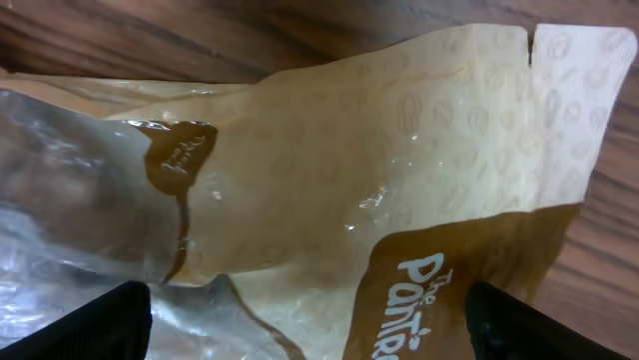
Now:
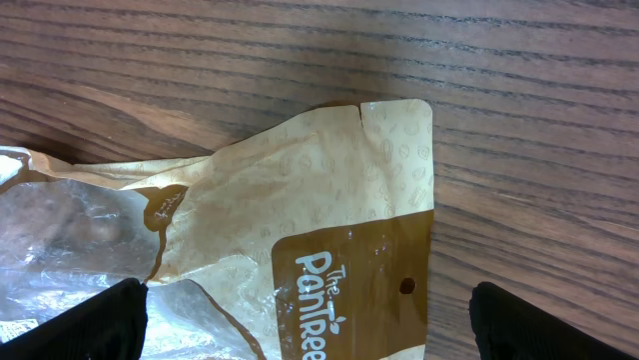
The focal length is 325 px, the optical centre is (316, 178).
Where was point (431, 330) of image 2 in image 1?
hidden
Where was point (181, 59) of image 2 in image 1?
out of view
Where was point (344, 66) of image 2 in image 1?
out of view
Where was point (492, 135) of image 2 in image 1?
out of view
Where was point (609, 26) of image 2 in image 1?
out of view
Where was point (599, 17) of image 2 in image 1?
out of view
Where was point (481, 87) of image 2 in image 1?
out of view
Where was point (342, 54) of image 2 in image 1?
out of view
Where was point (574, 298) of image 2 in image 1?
out of view
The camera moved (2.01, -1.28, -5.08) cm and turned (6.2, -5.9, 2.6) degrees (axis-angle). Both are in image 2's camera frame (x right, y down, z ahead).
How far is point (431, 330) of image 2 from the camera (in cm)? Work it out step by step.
Same point in image 1: hidden, so can't triangulate
Depth by eye ≈ 15.4 cm
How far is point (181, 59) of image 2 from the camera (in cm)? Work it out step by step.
Same point in image 1: out of view, so can't triangulate
Depth by eye ≈ 13.8 cm
